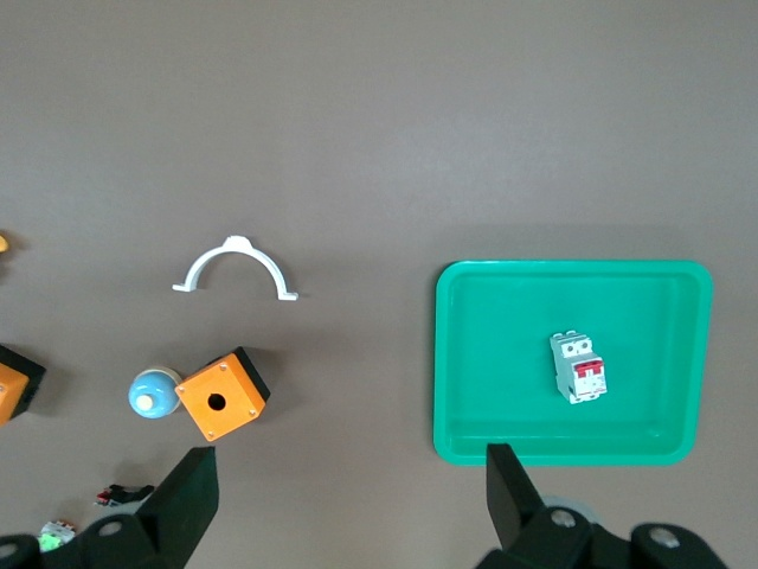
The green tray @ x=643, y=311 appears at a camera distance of 57.6 cm.
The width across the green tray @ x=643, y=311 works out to 32.9 cm.
